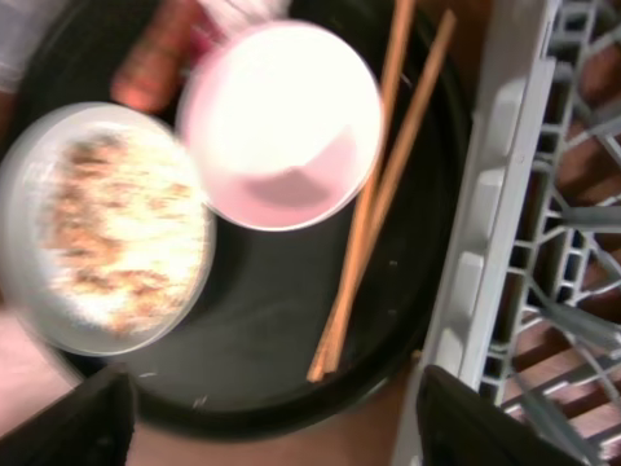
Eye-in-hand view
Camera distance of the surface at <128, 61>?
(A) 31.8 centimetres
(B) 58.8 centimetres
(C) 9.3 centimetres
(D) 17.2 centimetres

(A) 31.8 centimetres

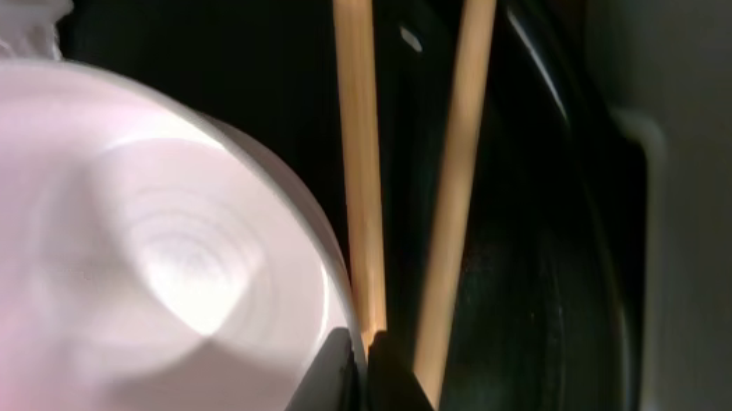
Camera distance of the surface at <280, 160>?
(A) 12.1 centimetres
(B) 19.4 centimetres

(A) 12.1 centimetres

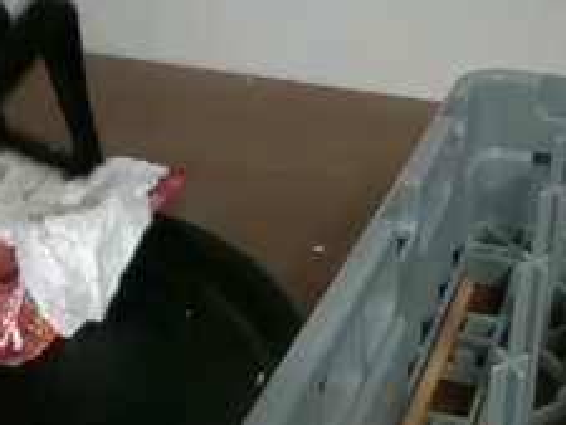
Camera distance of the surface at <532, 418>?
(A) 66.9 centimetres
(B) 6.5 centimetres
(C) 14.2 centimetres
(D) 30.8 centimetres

(D) 30.8 centimetres

